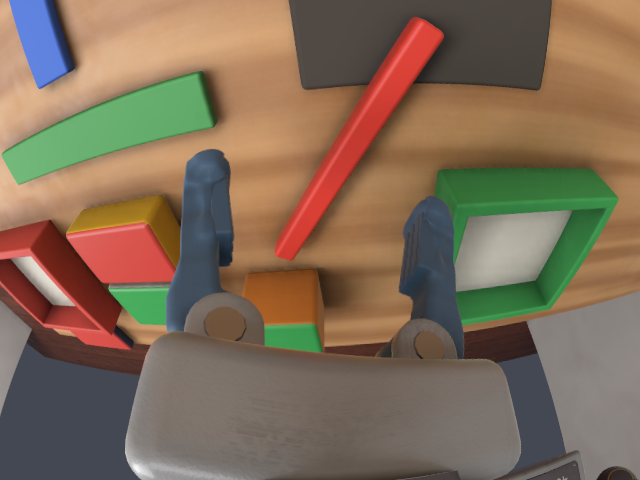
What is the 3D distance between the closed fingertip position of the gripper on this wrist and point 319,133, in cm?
4.9

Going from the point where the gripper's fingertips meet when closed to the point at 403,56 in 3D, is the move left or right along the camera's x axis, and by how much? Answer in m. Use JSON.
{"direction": "right", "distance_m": 0.033}

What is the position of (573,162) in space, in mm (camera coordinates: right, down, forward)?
(172, -53, 158)

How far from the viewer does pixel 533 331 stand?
5.687ft

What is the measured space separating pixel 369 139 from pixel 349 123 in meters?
0.012

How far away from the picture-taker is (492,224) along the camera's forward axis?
191mm

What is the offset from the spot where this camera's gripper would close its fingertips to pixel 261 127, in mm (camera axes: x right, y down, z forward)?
(-32, -39, 30)

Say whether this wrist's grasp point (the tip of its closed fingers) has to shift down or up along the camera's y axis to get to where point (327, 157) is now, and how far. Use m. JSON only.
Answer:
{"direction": "up", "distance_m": 0.023}

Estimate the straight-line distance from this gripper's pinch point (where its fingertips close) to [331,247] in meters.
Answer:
0.096

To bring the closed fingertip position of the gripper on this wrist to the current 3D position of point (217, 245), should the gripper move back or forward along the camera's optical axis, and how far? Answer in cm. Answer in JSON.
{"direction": "back", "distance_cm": 3.8}

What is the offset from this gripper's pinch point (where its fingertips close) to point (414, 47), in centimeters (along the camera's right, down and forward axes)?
(3.7, -6.0, -1.5)

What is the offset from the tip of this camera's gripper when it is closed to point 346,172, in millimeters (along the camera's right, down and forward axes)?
(12, -15, 31)

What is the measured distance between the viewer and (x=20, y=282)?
9.09 inches

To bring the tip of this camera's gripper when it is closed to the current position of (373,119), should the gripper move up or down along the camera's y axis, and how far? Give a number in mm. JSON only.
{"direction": "up", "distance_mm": 36}

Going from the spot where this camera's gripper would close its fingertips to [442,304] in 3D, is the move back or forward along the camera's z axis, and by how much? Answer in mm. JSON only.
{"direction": "back", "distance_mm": 35}

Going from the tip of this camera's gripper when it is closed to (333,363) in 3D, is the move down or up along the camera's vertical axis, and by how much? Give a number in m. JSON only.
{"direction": "down", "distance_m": 0.039}

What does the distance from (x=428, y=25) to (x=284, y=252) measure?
15.1cm

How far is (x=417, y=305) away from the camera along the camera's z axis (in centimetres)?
9.3

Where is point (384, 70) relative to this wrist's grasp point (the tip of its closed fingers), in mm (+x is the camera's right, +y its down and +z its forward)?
(26, -53, -5)
